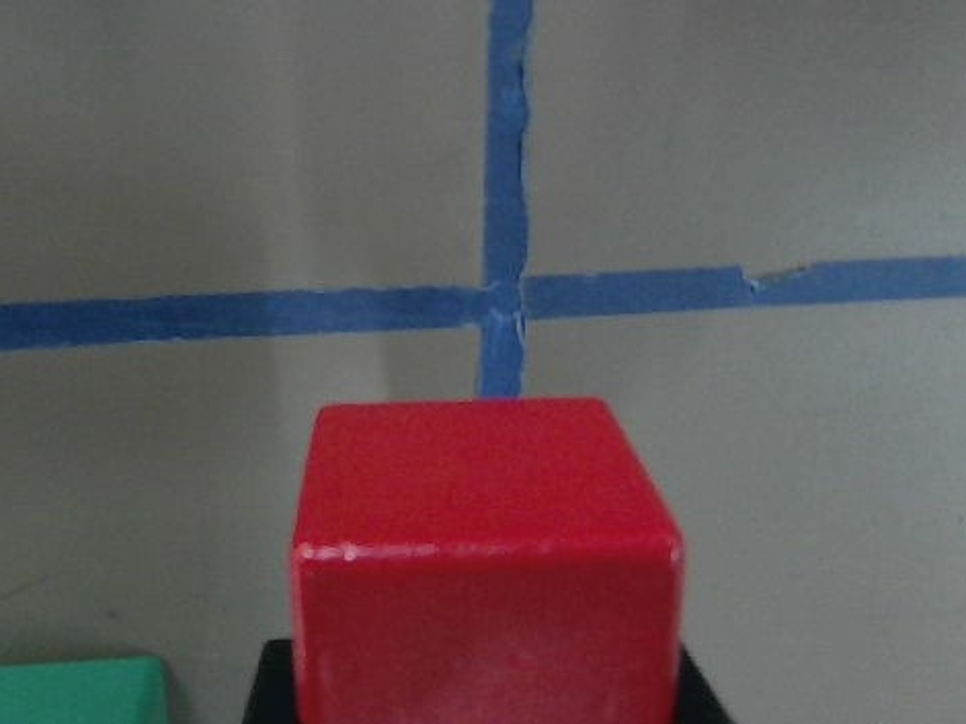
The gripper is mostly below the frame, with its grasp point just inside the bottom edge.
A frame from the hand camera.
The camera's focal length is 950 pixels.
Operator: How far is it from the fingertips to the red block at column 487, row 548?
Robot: 5.6 centimetres
